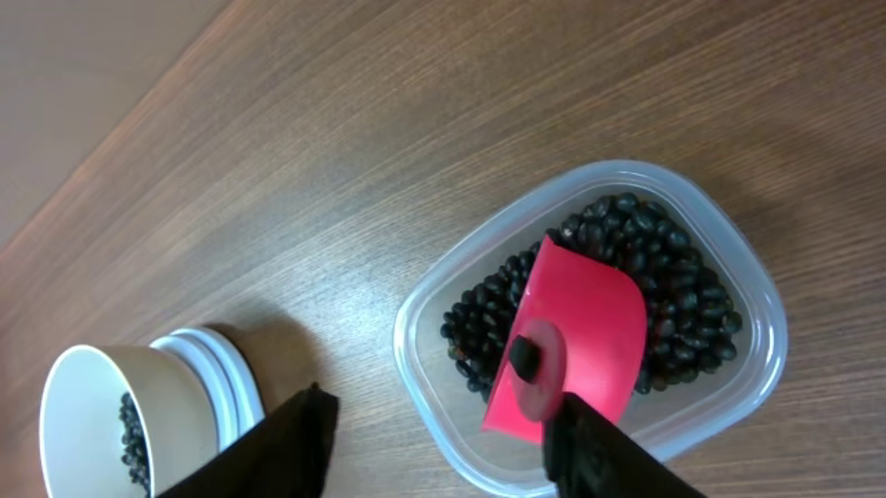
Query: Distance from the end of the fingers to the bowl located at (97, 372), please.
Result: 41.5 cm.
Query: What's the along-axis gap between the gripper tips and the bean-filled pink scoop?
Result: 8.5 cm.
Query: Is the gripper pointing at the bean-filled pink scoop tightly enough, meaning within 4 cm? Write 1 for yes and 0 for no.
Result: 0
